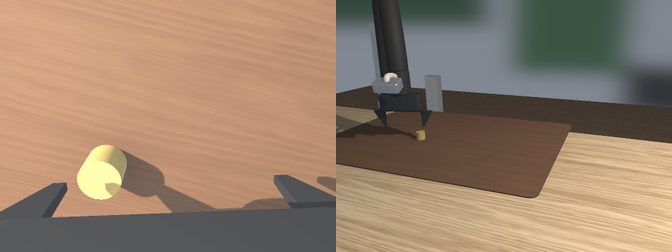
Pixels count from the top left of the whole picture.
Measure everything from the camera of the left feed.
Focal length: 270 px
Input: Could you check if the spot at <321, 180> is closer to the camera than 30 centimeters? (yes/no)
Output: yes
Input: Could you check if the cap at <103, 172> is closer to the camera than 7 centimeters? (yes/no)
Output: no
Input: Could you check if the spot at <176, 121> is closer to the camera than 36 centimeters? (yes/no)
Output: yes
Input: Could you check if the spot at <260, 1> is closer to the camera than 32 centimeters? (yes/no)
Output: yes
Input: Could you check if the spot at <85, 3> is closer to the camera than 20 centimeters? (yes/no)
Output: yes
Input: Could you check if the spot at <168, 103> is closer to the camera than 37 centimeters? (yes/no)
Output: yes
